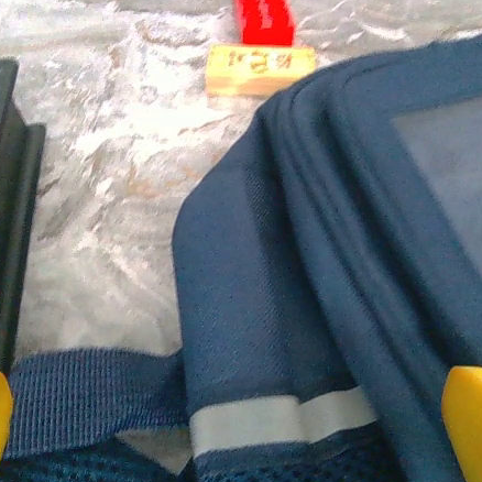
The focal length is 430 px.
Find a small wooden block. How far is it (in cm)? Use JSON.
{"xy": [240, 69], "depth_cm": 24.0}
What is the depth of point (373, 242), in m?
0.128
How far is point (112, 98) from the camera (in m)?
0.250
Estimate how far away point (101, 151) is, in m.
0.225
